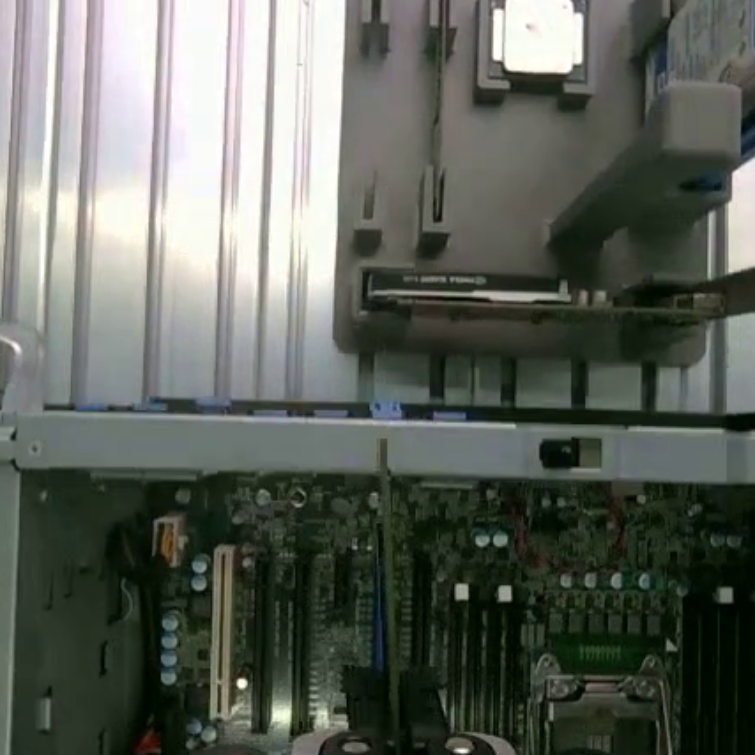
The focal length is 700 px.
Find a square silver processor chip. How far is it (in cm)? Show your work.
Location: (541, 43)
Opposite edges: (494, 38), (580, 38)
Apparent size = 580 − 494 = 86 px
Actual size ≈ 4.7 cm
Distance from the camera = focal length × actual size / apparent size = 700 × 4.7 / 86 = 38.3 cm
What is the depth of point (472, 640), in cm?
36.2
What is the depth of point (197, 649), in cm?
36.0
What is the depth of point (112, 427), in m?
0.214
